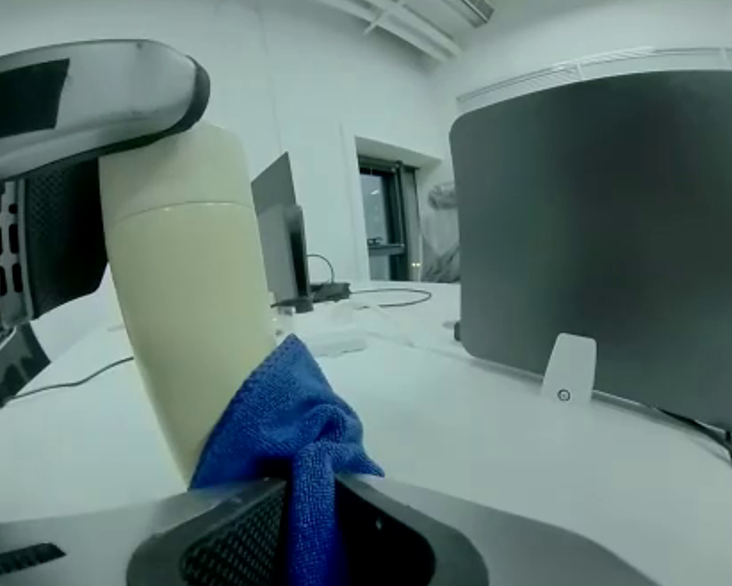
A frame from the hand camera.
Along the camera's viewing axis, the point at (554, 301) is 0.22 meters out.
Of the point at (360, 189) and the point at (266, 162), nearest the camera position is the point at (266, 162).
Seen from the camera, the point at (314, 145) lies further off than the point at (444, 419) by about 1.52 meters.
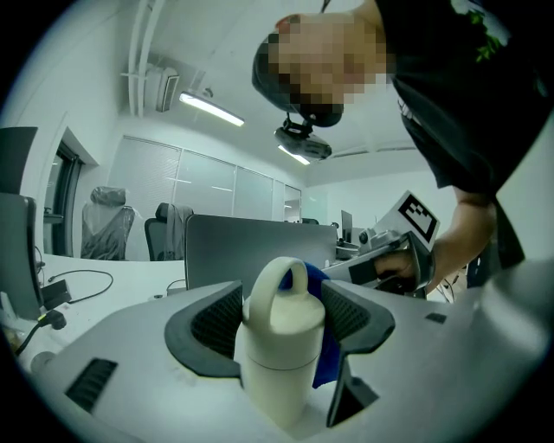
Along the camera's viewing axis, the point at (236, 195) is 2.76 meters out.
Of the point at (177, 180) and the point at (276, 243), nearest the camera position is the point at (276, 243).
